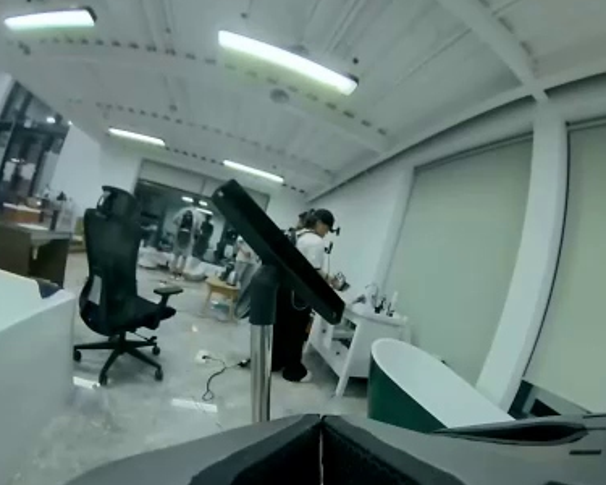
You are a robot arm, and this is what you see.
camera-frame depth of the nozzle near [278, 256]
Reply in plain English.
Roughly 1 ft from the viewpoint.
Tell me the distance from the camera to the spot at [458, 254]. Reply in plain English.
6 ft.
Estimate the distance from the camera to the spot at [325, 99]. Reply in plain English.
I'd say 9 ft.
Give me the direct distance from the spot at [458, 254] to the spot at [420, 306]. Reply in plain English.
Around 2 ft, point to point.
